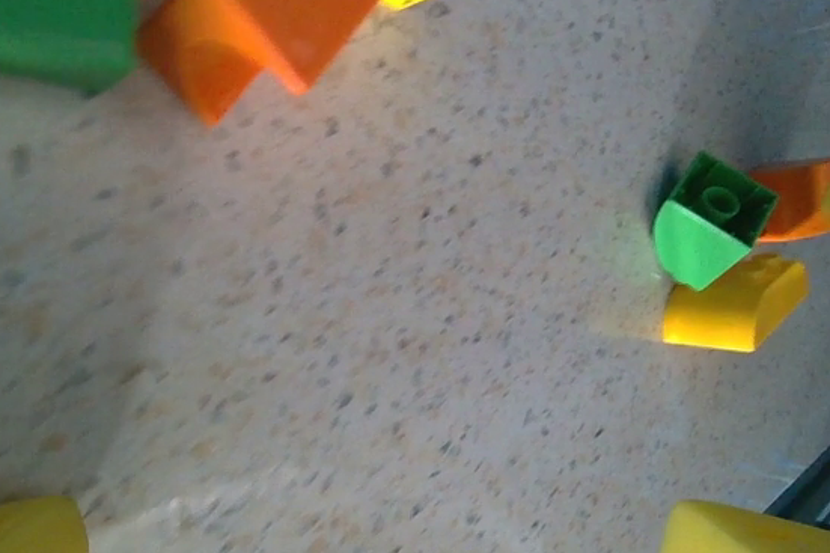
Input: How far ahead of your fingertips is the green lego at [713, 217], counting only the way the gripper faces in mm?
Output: 132 mm forward.
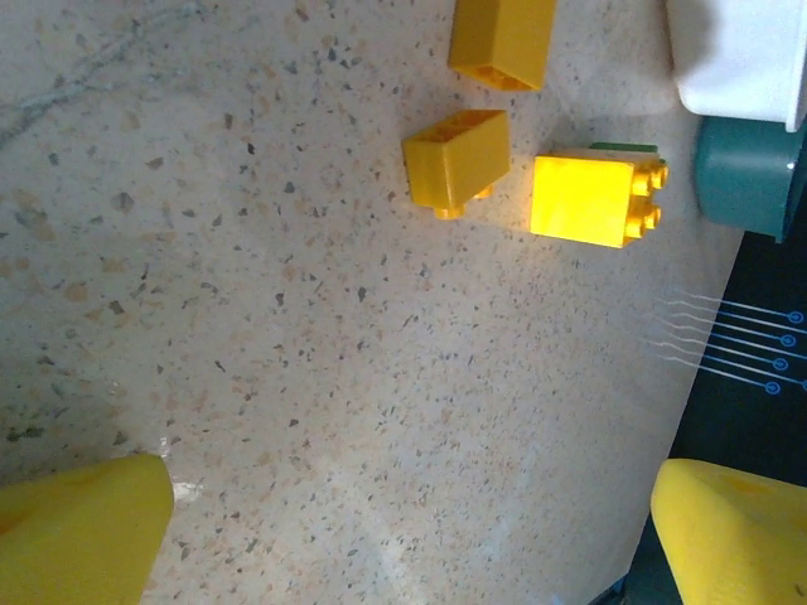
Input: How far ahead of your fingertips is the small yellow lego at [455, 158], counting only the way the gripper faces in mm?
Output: 68 mm forward.
